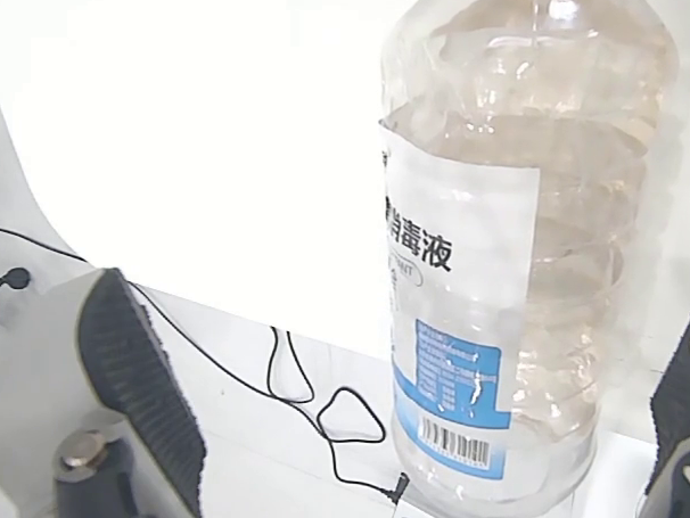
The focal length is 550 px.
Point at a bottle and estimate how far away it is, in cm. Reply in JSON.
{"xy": [525, 76], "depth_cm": 9.5}
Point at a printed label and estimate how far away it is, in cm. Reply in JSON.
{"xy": [459, 222], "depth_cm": 11.0}
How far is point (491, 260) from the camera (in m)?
0.111
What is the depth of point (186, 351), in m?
1.368
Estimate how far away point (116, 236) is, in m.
0.279
